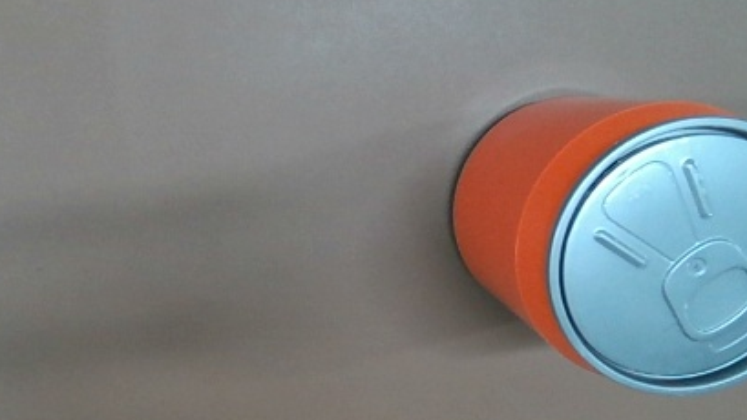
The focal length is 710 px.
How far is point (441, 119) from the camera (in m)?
0.586
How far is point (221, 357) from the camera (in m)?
0.640
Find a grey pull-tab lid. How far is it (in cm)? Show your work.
Position in the image: (694, 247)
Opposite edges: (693, 119), (693, 391)
Apparent span = 391 - 119 = 272 px
Physical span ≈ 16.2 cm
Distance = focal length × physical span / apparent span = 710 × 16.2 / 272 = 42.3 cm
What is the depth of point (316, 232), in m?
0.611
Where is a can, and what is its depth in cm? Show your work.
Position in the image: (658, 238)
Opposite edges: (584, 366), (701, 104)
Apparent span = √((701 - 584)² + (366 - 104)²) = 287 px
Physical span ≈ 16.2 cm
Distance = focal length × physical span / apparent span = 710 × 16.2 / 287 = 40.1 cm
